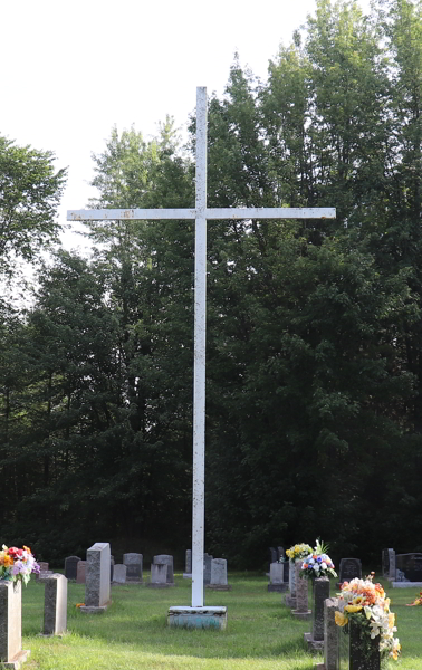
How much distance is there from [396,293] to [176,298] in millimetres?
7353

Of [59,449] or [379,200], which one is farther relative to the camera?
[59,449]

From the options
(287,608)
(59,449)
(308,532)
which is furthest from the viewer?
(59,449)

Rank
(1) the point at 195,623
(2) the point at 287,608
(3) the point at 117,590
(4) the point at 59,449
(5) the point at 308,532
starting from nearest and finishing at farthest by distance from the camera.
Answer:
(1) the point at 195,623 → (2) the point at 287,608 → (3) the point at 117,590 → (5) the point at 308,532 → (4) the point at 59,449

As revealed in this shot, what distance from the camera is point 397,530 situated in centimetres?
2127

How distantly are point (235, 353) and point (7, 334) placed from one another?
9.77 m

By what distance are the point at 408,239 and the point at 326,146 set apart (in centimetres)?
438

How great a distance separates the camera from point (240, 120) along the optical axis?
23000 mm

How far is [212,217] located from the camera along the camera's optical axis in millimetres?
9242

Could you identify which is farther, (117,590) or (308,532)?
(308,532)

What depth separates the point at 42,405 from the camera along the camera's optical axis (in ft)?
95.3

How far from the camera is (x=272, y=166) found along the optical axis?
70.9 feet

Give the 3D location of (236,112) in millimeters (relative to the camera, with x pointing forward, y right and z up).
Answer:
(22938, 753, 6676)

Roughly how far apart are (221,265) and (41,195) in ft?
32.3

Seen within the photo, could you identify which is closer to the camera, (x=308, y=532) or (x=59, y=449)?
(x=308, y=532)

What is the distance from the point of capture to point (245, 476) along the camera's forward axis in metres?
22.1

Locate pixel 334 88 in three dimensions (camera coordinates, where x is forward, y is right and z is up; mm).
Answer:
(22516, 3630, 7244)

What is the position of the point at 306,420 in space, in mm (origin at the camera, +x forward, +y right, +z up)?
(20203, 2520, -2255)

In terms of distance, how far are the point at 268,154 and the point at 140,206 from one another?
6.97 m

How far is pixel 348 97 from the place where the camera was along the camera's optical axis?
21.9m

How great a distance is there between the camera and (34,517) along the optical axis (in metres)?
27.5

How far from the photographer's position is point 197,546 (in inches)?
334

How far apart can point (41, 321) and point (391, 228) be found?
509 inches
